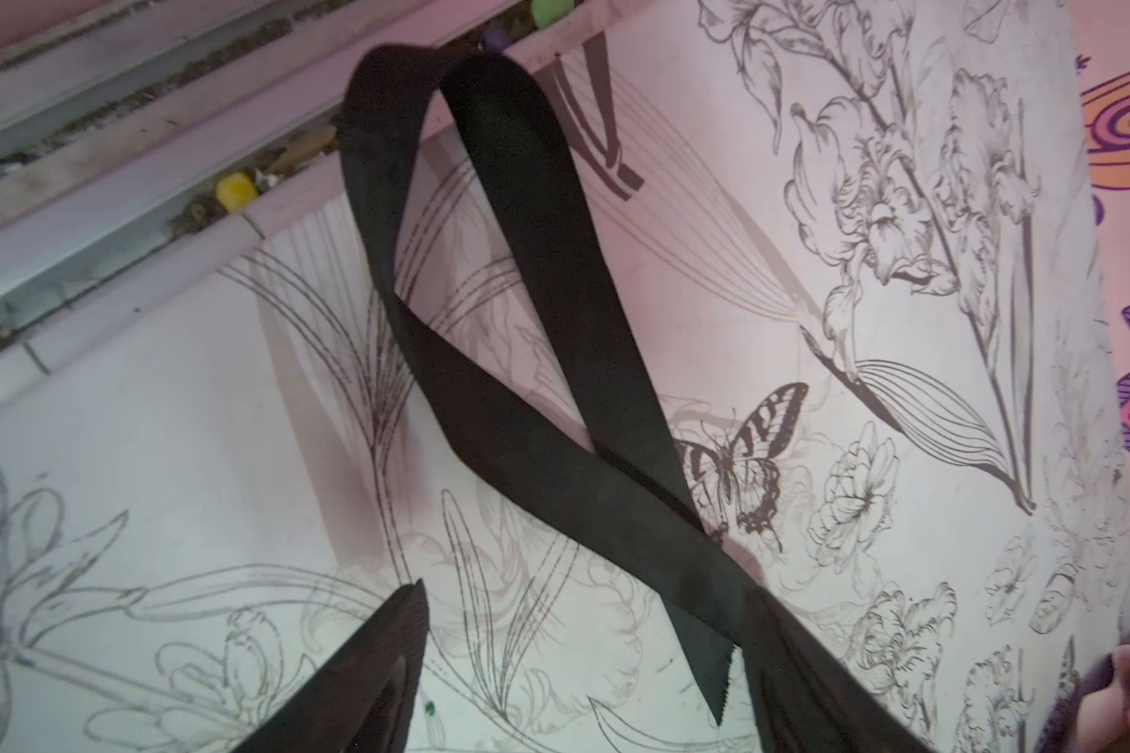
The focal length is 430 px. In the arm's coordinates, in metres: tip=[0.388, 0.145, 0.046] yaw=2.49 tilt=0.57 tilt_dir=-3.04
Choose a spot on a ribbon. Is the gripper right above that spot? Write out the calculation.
Ribbon: at (524, 406)
Going straight down, the gripper lands at: (525, 542)
Error right in the image ~ -0.001 m
Error up in the image ~ 0.039 m
Image right, in the arm's axes = (cos(yaw), sin(yaw)) = (cos(2.49), sin(2.49)) = (-0.795, 0.606)
Image up, in the arm's axes = (-sin(yaw), cos(yaw)) = (-0.606, -0.795)
Move = error right * image right + error up * image up = -0.001 * (-0.795, 0.606) + 0.039 * (-0.606, -0.795) = (-0.023, -0.032) m
Goal = tip + move = (0.388, 0.145) + (-0.023, -0.032) = (0.365, 0.113) m
Distance to move = sqrt((-0.023)**2 + (-0.032)**2) = 0.039 m
Lined up (within 0.02 m)? 0.039 >= 0.02, so no
